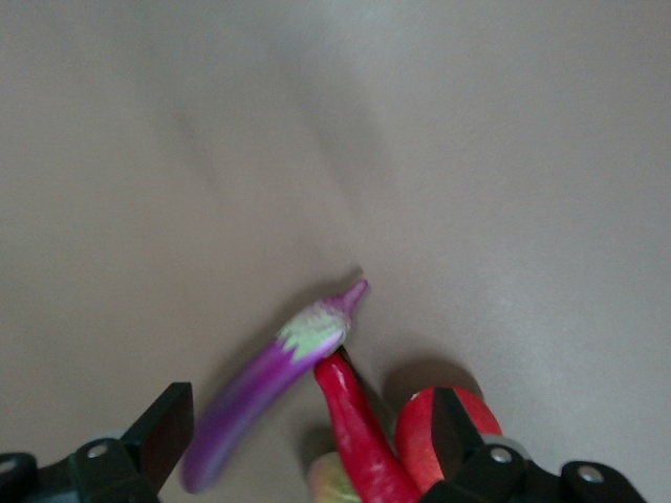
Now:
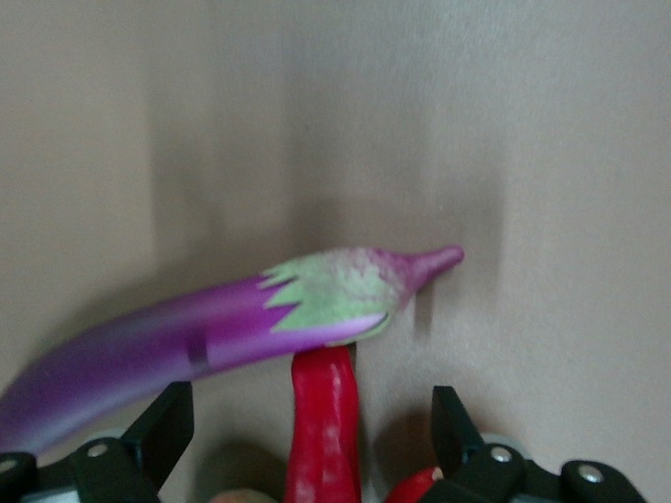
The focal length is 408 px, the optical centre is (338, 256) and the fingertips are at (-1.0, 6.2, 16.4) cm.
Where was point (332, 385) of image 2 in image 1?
[338, 376]
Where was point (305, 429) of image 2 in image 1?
[334, 407]
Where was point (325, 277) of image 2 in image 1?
[303, 325]
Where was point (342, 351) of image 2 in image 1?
[334, 356]
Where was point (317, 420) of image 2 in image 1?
[338, 400]
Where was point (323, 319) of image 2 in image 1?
[312, 346]
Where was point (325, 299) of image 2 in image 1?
[308, 336]
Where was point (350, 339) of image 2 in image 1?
[333, 348]
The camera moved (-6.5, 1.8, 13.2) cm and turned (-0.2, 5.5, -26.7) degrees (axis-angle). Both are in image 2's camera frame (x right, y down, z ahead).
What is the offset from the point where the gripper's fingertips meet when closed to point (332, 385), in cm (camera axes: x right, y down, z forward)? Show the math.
Match in image 1: (338, 376)
Lens distortion: small
Corrected for the turn = (338, 376) rotated by (0.2, -5.5, 26.7) degrees = (246, 354)
Parallax in x = 246 - 332 = -86 px
Pixels from centre = 246 - 338 = -92 px
Depth = (focal length × move right - pixels from centre × move ahead) / parallax = (408 × (-6.5) - (-92) × 13.2) / (-86) = (-2652 - (-1214.4)) / (-86) = -1437.6 / (-86) = 16.7 cm
Right of the camera = (x - centre x) × depth / focal length = (332 - 338) × 16.7 / 408 = -0.2 cm
Down from the camera = (y - centre y) × depth / focal length = (385 - 256) × 16.7 / 408 = 5.3 cm
Offset = (right, down, depth) - fingertips = (-0.2, 5.3, 16.7) - (-1.0, 6.2, 16.4) = (0.8, -0.9, 0.3) cm
If I closed now, would that point be between the fingertips? yes
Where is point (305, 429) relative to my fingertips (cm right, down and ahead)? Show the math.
Match in image 1: (334, 407)
Lens distortion: small
Corrected for the turn = (334, 407) rotated by (0.2, -5.5, 26.7) degrees = (228, 380)
Parallax in x = 228 - 305 = -77 px
Pixels from centre = 228 - 338 = -110 px
Depth = (focal length × move right - pixels from centre × move ahead) / parallax = (408 × (-6.5) - (-110) × 13.2) / (-77) = (-2652 - (-1452)) / (-77) = -1200 / (-77) = 15.6 cm
Right of the camera = (x - centre x) × depth / focal length = (305 - 338) × 15.6 / 408 = -1.3 cm
Down from the camera = (y - centre y) × depth / focal length = (429 - 256) × 15.6 / 408 = 6.6 cm
Offset = (right, down, depth) - fingertips = (-1.3, 6.6, 15.6) - (-1.0, 6.2, 16.4) = (-0.3, 0.4, -0.8) cm
If I closed now, would that point be between the fingertips? yes
